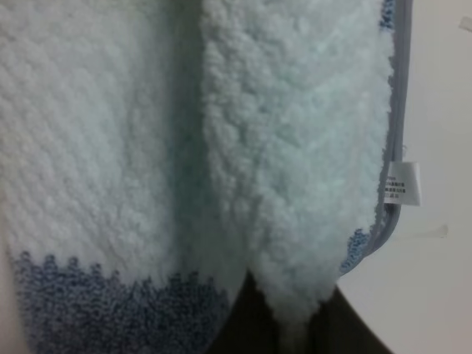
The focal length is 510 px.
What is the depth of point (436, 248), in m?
0.28
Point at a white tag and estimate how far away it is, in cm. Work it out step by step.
Pixel: (403, 185)
Opposite edges: (403, 204), (404, 162)
Size in the image = sqrt((404 - 403)^2 + (204 - 162)^2) = 42 px
True size ≈ 2.2 cm
Depth = focal length * true size / size in the image = 510 * 2.2 / 42 = 26.7 cm
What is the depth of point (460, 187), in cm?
27.4
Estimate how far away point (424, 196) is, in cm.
26.8
